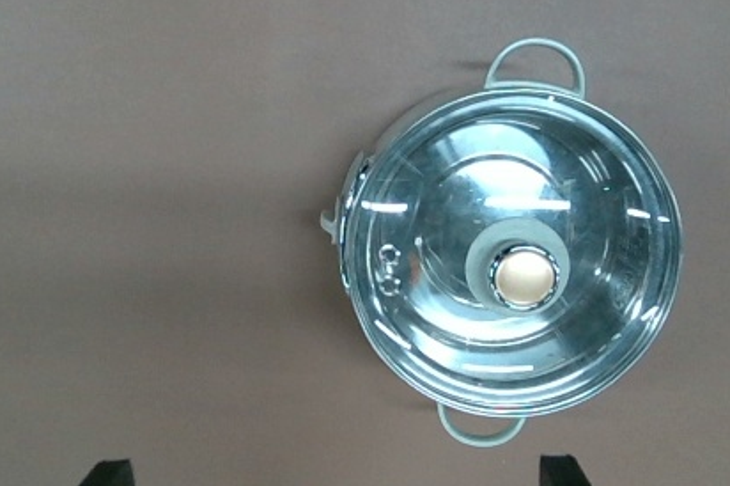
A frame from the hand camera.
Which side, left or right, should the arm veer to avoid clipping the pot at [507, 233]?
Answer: left
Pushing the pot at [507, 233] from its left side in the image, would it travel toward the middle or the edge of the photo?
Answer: the edge
